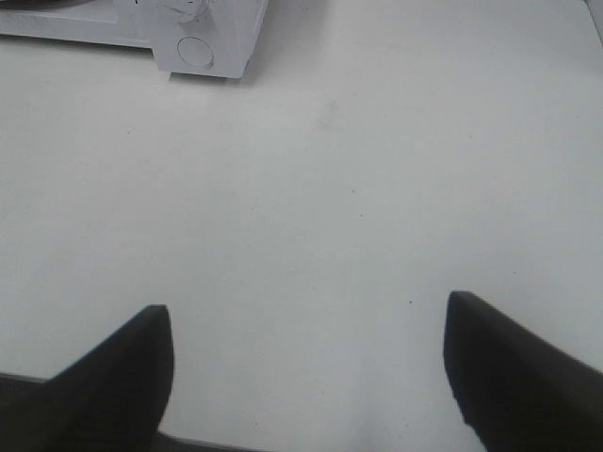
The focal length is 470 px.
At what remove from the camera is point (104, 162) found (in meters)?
0.45

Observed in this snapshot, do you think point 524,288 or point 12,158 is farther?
point 12,158

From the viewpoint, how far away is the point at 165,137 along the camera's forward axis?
1.518 feet

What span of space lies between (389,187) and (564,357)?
1.144 ft

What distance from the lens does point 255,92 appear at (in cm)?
49.7

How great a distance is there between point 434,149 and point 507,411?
0.39m

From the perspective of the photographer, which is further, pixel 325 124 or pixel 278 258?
pixel 325 124

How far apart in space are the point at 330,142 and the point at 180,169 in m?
0.14

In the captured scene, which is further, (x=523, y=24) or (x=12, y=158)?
(x=523, y=24)

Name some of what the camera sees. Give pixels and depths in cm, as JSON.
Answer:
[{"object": "counter", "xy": [358, 169], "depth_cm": 43.9}]

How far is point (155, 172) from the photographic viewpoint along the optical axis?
0.44m

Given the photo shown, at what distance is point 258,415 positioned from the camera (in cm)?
32.1

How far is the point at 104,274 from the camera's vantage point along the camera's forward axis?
382mm

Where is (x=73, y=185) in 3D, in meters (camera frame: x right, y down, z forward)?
(-0.207, -0.021, 0.431)

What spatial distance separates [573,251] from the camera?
39.1cm

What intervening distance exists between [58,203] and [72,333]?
123 mm

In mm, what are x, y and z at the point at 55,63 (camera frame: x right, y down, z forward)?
(-268, -158, 518)

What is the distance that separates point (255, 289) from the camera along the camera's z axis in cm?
37.2
